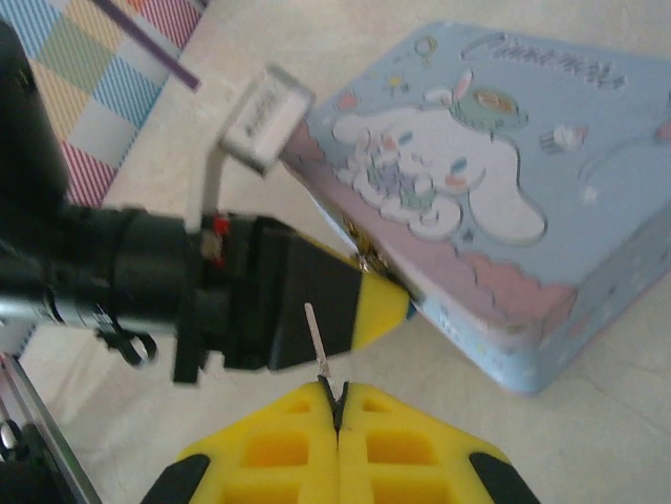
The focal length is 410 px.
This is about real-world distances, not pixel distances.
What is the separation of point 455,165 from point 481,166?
0.42 inches

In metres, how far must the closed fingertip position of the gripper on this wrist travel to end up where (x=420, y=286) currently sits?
0.084

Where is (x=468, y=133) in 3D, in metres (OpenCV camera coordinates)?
(0.061, -0.053, 0.181)

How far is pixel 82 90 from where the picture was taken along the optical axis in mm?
676

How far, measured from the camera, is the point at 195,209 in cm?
16.8

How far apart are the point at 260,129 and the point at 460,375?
0.167 m

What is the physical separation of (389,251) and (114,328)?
12.2cm

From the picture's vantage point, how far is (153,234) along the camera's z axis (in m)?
0.174

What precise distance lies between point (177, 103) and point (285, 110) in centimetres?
54.5

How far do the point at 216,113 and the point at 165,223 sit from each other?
16.12 inches

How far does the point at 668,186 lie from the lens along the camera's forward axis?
13.3cm

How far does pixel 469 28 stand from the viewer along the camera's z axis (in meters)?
0.224

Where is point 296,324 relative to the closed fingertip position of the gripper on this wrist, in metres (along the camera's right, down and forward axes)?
(-0.016, -0.005, 0.083)

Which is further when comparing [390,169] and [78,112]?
[78,112]

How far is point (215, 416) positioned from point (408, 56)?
0.969 ft

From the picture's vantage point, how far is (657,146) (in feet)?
0.461

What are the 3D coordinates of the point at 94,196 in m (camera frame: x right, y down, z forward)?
(-0.413, -0.099, 0.716)

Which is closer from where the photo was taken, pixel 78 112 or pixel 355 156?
pixel 355 156

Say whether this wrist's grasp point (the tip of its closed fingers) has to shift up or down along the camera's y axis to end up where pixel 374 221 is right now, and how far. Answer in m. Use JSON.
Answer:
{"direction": "up", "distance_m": 0.049}

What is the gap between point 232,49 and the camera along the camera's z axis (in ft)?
1.948

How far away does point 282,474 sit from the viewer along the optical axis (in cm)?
5.9

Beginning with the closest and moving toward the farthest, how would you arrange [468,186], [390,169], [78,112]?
[468,186] → [390,169] → [78,112]

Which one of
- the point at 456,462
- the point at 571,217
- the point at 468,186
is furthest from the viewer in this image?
the point at 468,186

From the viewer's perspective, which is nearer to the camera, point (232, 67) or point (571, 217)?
point (571, 217)

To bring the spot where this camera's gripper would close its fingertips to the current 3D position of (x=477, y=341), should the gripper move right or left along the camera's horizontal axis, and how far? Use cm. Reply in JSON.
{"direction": "right", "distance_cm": 5.4}

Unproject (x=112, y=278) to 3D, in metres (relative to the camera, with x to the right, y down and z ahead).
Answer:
(-0.089, 0.010, 0.167)

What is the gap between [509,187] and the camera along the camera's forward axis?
0.515 feet
